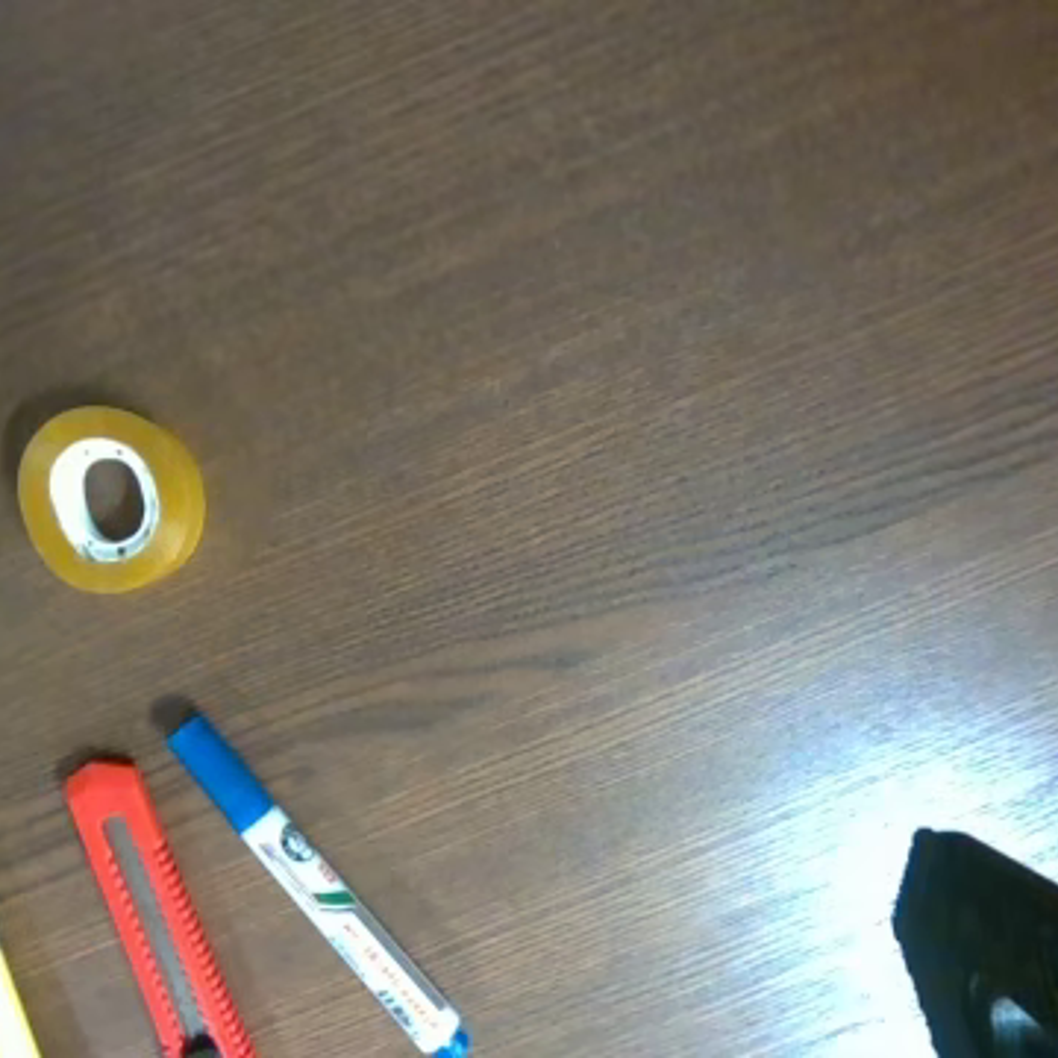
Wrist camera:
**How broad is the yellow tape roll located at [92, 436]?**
2.1 in

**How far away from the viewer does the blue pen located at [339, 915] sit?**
11.9 in

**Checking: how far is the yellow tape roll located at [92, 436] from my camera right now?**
11.4 in

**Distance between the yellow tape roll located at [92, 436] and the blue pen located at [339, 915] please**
6.6 in

